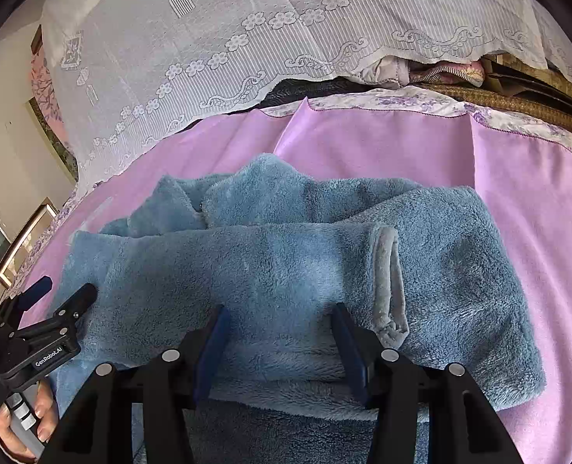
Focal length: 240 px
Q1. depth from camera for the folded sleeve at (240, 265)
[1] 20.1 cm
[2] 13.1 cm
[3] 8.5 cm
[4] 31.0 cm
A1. 2

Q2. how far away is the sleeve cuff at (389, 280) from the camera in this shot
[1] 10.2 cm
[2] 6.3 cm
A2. 1

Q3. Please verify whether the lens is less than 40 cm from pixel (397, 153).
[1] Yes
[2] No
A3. 1

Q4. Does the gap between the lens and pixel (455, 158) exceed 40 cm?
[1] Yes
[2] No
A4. 2

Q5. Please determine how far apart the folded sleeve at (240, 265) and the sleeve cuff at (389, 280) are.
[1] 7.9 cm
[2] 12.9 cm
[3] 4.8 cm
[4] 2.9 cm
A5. 1

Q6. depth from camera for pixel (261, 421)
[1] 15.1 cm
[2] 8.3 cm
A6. 2

